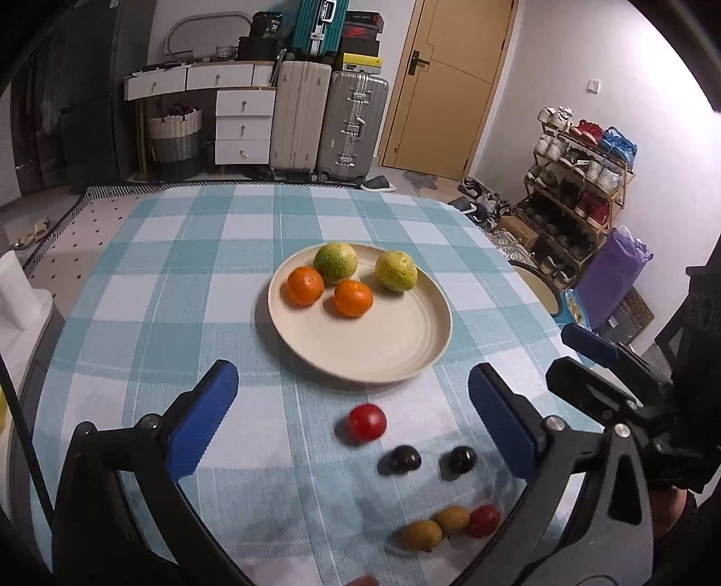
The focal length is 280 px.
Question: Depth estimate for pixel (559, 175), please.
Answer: Around 1515mm.

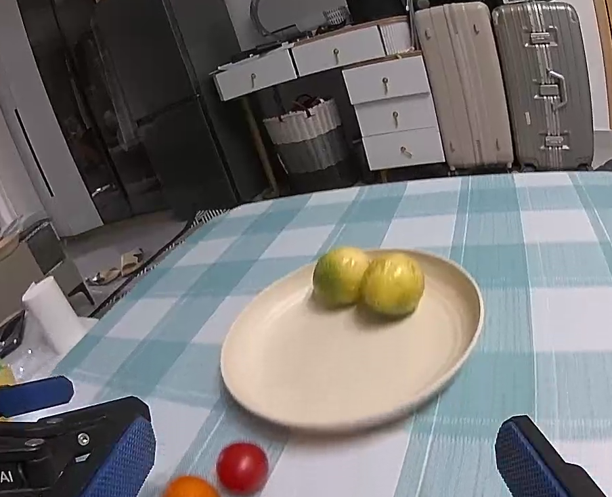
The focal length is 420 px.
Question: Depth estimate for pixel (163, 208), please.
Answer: Around 2949mm.

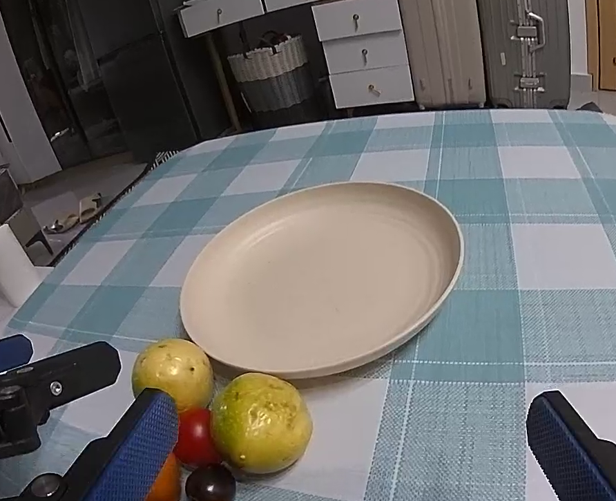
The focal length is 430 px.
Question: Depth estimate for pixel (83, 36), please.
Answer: Around 2304mm.

